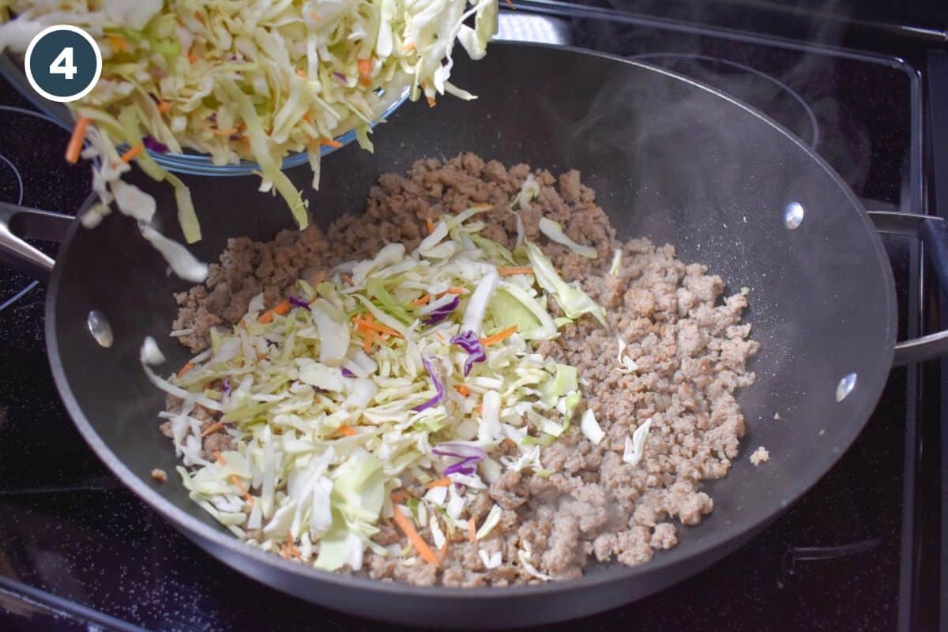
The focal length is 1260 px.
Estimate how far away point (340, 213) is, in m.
0.675
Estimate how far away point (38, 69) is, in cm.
48.4
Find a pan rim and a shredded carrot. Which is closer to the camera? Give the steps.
Pan rim: pixel (602, 577), depth ≈ 45.7 cm
Shredded carrot: pixel (414, 537), depth ≈ 54.1 cm
Compare the depths: 45.7 < 54.1
Closer to the camera: pan rim
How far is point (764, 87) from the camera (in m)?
0.708
